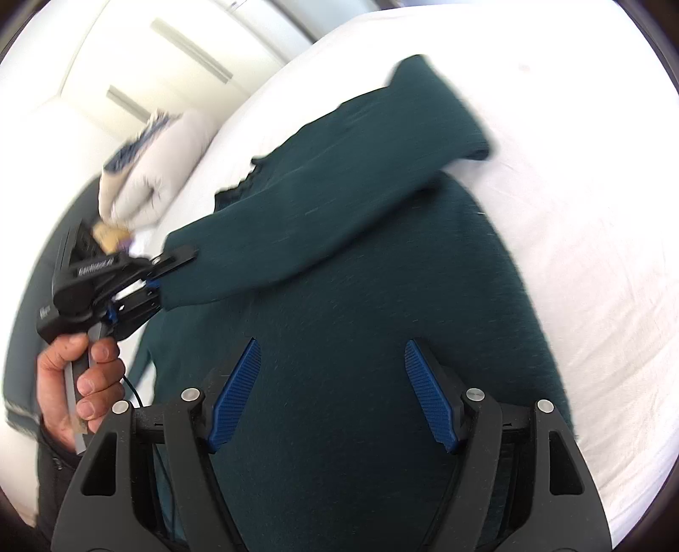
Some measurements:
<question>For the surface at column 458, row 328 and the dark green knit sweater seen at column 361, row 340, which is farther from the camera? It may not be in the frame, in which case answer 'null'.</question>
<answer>The dark green knit sweater seen at column 361, row 340.</answer>
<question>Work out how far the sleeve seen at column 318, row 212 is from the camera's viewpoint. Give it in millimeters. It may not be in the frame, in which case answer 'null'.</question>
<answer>199 mm.</answer>
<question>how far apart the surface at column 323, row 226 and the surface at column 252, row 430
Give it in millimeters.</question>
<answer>170 mm.</answer>
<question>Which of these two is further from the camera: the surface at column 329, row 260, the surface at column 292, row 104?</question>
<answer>The surface at column 292, row 104.</answer>
